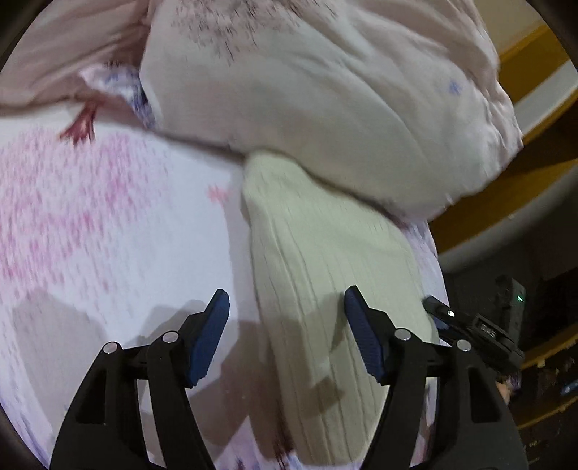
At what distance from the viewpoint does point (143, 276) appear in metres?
0.108

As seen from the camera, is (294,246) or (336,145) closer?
(294,246)

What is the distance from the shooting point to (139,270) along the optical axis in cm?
10.8

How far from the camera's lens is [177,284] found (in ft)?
0.392

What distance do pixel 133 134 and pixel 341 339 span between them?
8.69 inches

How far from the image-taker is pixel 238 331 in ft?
0.424

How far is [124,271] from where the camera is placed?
0.102m

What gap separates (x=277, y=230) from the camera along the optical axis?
14.4 centimetres

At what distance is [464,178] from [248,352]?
311 millimetres

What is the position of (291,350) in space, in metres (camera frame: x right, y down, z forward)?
(0.002, 0.063, 0.111)

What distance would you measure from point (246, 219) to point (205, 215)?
3.4 centimetres

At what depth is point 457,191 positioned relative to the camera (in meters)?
0.247

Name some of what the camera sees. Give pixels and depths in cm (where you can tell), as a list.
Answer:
- floral bed sheet [108, 224]: 10.6 cm
- pink quilt [72, 47]
- cream ribbed knit garment [325, 275]
- big pale pillow [325, 90]: 13.5 cm

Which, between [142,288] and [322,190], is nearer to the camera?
[142,288]

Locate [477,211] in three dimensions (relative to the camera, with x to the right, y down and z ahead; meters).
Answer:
(1.363, -0.169, 1.182)

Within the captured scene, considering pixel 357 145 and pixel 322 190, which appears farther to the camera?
pixel 322 190

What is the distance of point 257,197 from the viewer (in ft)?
0.518

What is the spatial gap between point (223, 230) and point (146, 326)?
86 millimetres
